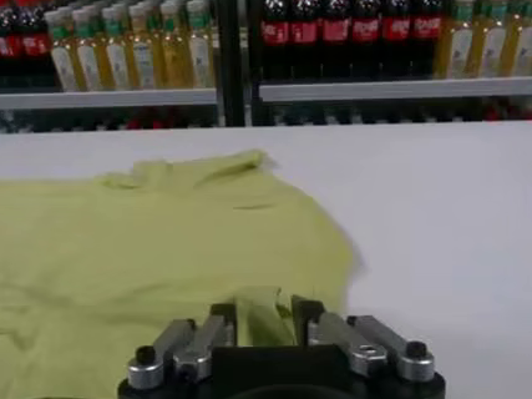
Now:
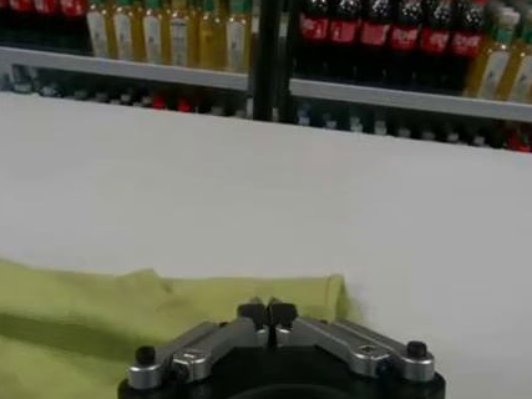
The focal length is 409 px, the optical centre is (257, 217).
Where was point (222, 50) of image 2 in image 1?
[188, 67]
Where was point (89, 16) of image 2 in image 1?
[53, 53]
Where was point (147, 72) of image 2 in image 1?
[118, 100]
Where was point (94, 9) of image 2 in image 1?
[57, 45]
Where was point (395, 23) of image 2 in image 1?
[355, 16]
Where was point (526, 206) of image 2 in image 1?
[497, 173]
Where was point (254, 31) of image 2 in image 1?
[216, 46]
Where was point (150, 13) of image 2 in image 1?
[112, 41]
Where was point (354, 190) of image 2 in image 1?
[319, 181]
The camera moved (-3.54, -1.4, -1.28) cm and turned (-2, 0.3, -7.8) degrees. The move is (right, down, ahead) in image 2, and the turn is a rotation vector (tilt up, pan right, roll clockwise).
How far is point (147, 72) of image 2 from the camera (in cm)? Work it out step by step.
Same point in image 1: (118, 100)
Lens distortion: small
Corrected for the turn = (118, 100) rotated by (2, -0.3, 7.8) degrees = (132, 66)
Parallax in x = 132 - 147 = -15 px
Pixels from centre = 132 - 257 = -125 px
Depth = (focal length * move right - pixels from centre * move ahead) / parallax = (409 * (-3.54) - (-125) * (-1.28)) / (-15) = (-1447.86 - 160) / (-15) = -1607.86 / (-15) = 107.2 cm
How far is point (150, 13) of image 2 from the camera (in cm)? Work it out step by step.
Same point in image 1: (112, 41)
Lens distortion: small
Corrected for the turn = (112, 41) rotated by (2, -0.3, 7.8) degrees = (134, 5)
Parallax in x = 134 - 150 = -16 px
Pixels from centre = 134 - 257 = -123 px
Depth = (focal length * move right - pixels from centre * move ahead) / parallax = (409 * (-3.54) - (-123) * (-1.28)) / (-16) = (-1447.86 - 157.44) / (-16) = -1605.3 / (-16) = 100.3 cm
